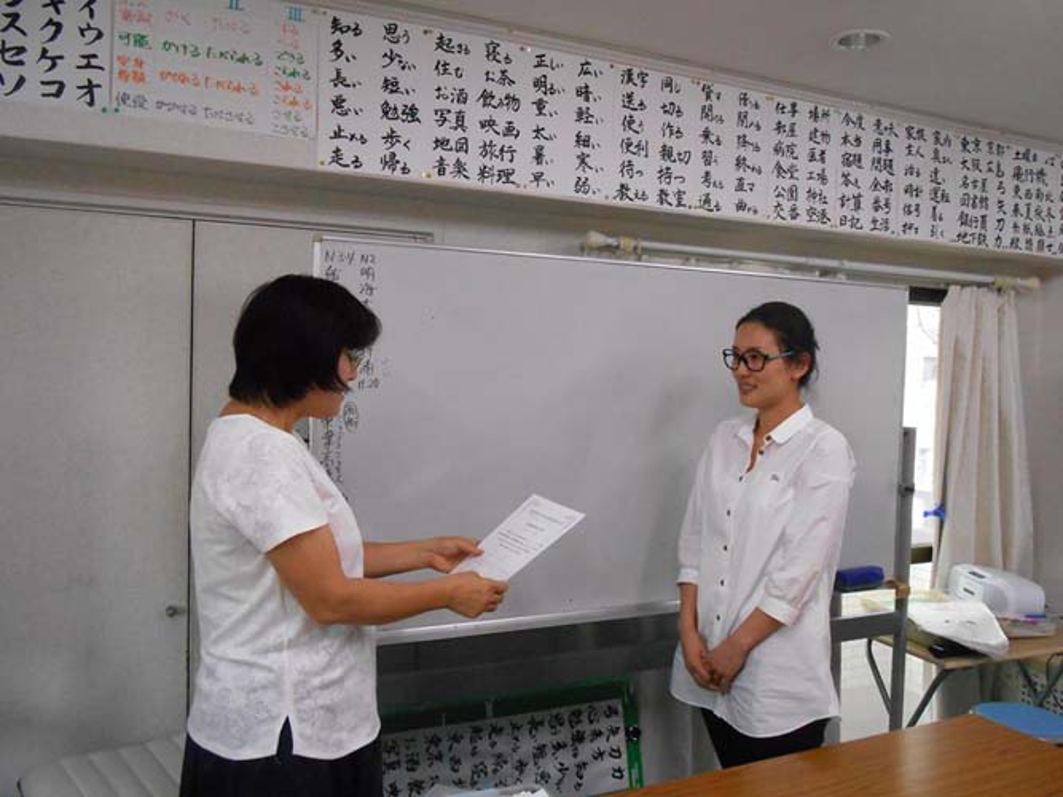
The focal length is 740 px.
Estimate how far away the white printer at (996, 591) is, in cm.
279.5
